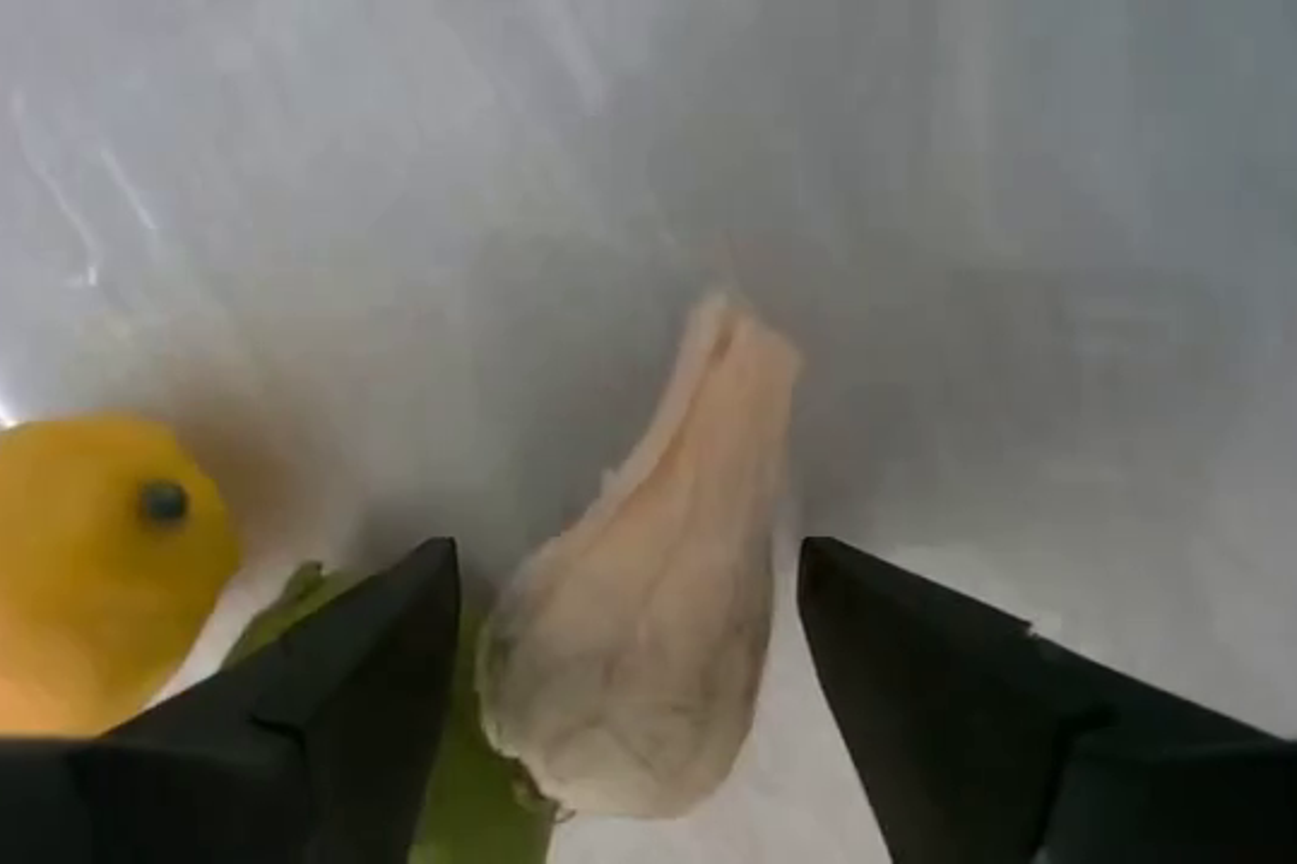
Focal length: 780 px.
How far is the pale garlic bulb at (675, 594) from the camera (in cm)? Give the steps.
Physical size ≈ 5.4 cm
Endpoints: (542, 790), (786, 431)
Size in pixels = sqrt((786 - 542)^2 + (790 - 431)^2) = 434 px
Distance = focal length * physical size / size in pixels = 780 * 5.4 / 434 = 9.7 cm
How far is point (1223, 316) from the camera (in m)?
0.088
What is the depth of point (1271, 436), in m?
0.091
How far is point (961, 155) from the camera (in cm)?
8.8
